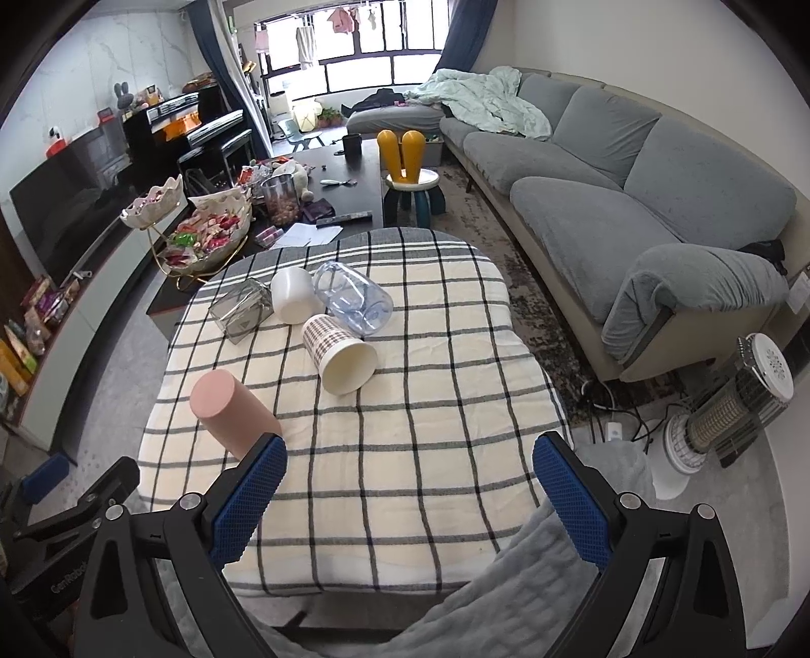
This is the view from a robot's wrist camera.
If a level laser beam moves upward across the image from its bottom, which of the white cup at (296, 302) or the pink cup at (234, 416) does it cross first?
the pink cup
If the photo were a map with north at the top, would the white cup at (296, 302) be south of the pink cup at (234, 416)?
no
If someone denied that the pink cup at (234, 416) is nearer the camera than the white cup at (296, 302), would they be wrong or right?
wrong
